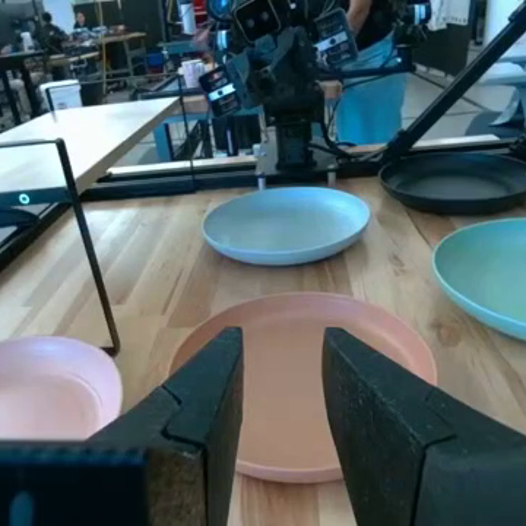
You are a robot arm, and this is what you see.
Calculate the end-effector-frame translation, excluding approach, that aligns the gripper with the pink plate located at column 27, row 387. Answer: left by 18.6 cm and down by 16.4 cm
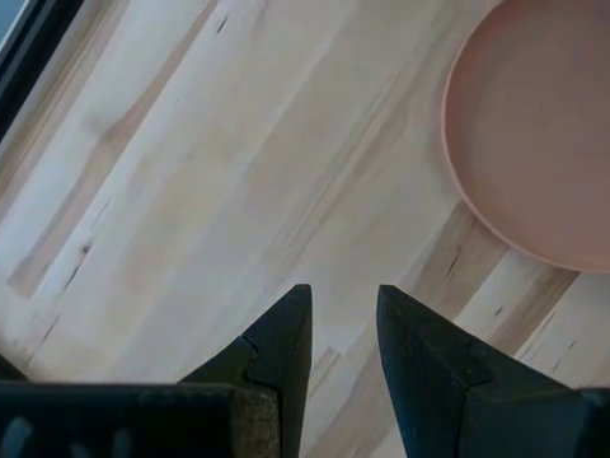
Calculate the end-effector-frame translation, excluding approach, that aligns the gripper with the terracotta plate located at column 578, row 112. Answer: right by 16.2 cm and up by 3.9 cm
